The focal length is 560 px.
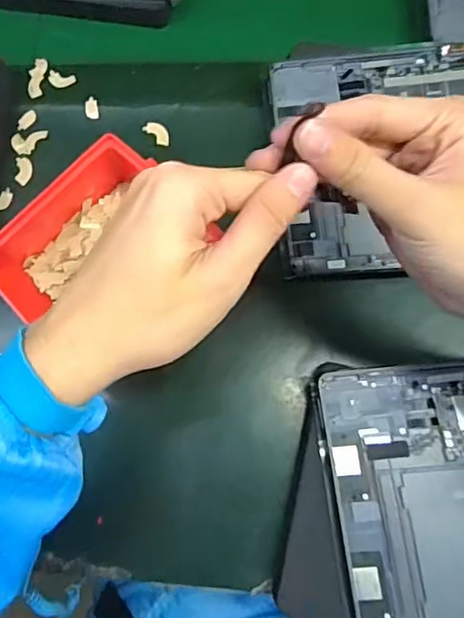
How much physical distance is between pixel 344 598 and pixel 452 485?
93 millimetres

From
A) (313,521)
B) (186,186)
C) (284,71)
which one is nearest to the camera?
(186,186)

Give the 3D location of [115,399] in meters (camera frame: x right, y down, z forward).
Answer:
(-0.087, 0.062, 0.408)

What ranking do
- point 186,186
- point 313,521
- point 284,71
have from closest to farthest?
point 186,186 → point 313,521 → point 284,71

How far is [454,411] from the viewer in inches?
15.06

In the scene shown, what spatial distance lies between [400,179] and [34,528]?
0.723 feet

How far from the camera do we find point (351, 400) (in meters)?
0.38

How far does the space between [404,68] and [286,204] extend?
25.0 cm

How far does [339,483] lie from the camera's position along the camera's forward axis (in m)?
0.37

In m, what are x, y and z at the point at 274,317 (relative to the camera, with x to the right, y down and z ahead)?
(0.028, 0.002, 0.435)

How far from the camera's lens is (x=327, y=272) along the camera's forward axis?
1.335 feet

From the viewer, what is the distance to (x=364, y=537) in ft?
1.20

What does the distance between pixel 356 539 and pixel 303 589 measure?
4.4 cm

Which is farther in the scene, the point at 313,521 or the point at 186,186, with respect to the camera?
the point at 313,521

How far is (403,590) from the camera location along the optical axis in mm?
365

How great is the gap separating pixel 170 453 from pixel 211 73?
0.991 feet

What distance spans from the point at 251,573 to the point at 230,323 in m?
0.16

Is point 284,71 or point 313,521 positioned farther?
point 284,71

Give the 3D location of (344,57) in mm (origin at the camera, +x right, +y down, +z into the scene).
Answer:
(83, -196, 428)

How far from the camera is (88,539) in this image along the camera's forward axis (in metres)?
0.39

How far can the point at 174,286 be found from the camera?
0.23m

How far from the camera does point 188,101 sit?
453 millimetres
